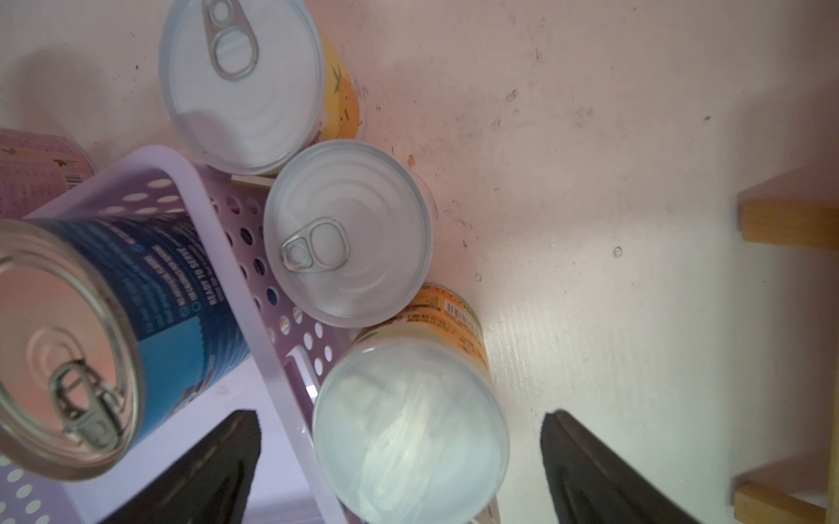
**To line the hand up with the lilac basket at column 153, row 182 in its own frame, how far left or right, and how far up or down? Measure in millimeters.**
Left by 110 mm, then up by 60 mm

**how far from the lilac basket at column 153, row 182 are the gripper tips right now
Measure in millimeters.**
Approx. 140 mm

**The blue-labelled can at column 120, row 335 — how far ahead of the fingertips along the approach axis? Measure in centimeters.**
Approx. 1.0 cm

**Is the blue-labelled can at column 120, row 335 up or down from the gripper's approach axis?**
Up

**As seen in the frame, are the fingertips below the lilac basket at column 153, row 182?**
Yes

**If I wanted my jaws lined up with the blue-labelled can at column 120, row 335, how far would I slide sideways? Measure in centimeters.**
Left by 9.1 cm

